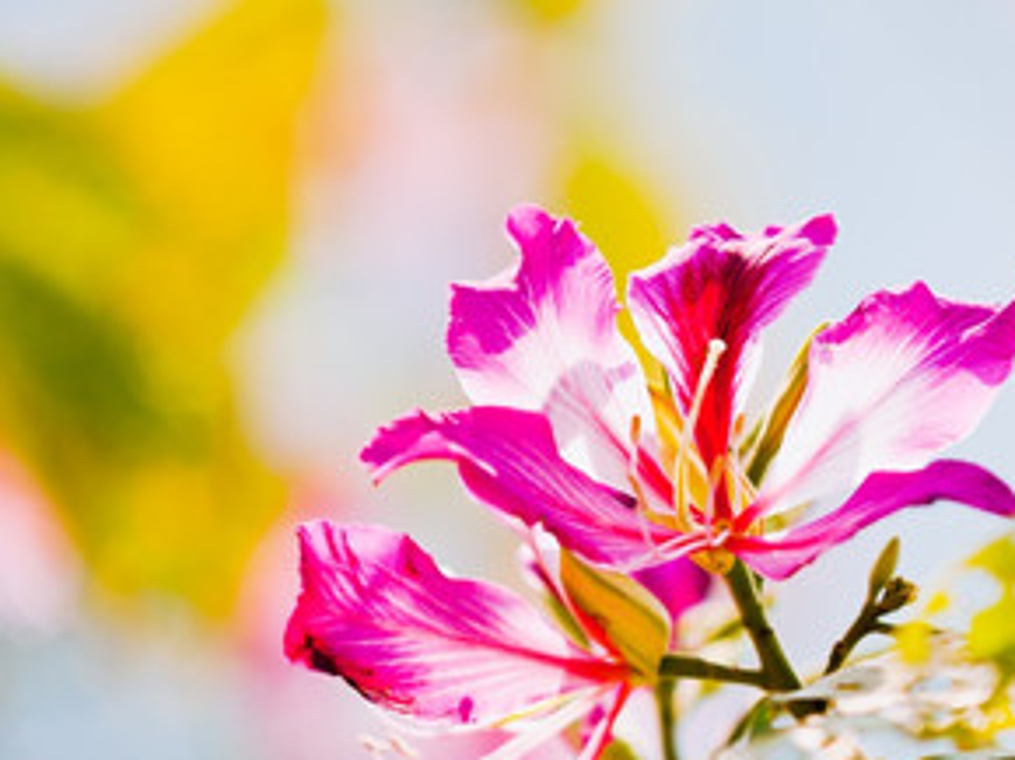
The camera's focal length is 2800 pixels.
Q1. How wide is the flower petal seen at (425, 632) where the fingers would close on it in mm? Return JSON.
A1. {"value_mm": 24}

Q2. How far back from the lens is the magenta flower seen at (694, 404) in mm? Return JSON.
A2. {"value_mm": 456}

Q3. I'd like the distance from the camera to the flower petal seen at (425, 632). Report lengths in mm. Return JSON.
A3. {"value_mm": 460}

